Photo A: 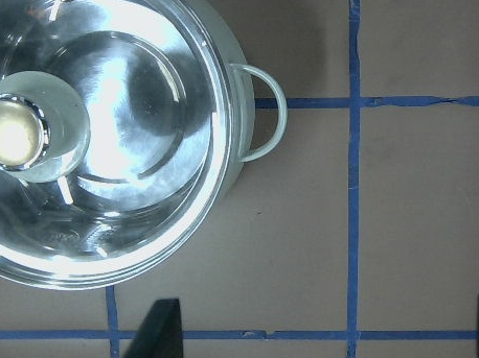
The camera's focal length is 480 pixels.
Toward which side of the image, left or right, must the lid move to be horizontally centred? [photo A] right
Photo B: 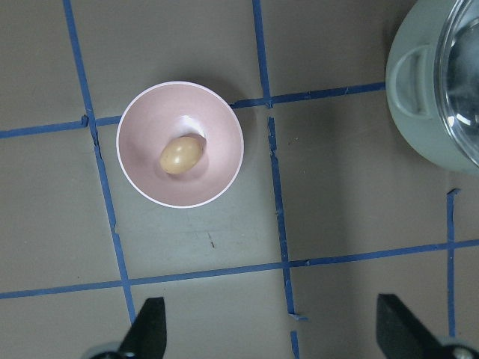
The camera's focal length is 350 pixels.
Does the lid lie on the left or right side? right
